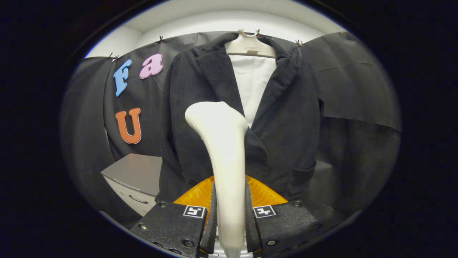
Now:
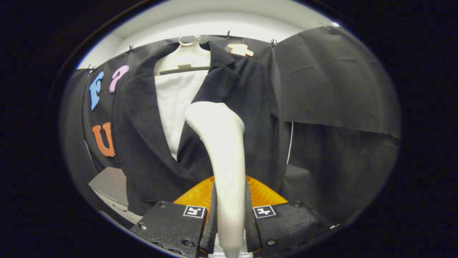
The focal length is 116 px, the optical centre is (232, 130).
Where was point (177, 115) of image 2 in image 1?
[254, 89]
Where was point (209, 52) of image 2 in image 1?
[268, 45]
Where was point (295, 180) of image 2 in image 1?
[318, 173]
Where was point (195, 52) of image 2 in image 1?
[257, 43]
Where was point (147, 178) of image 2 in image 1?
hidden
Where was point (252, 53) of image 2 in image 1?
hidden
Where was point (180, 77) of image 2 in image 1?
[254, 59]
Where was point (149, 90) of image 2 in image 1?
[228, 64]
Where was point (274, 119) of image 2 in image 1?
[321, 103]
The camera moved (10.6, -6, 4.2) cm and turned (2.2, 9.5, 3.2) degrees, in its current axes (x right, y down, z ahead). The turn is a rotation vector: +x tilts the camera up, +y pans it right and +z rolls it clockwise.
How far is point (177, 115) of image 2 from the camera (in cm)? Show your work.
Match in image 1: (254, 89)
Lens distortion: too large to triangulate
Estimated depth: about 19.7 cm
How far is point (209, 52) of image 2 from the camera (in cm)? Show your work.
Match in image 1: (268, 45)
Lens distortion: too large to triangulate
Estimated depth: about 20.8 cm
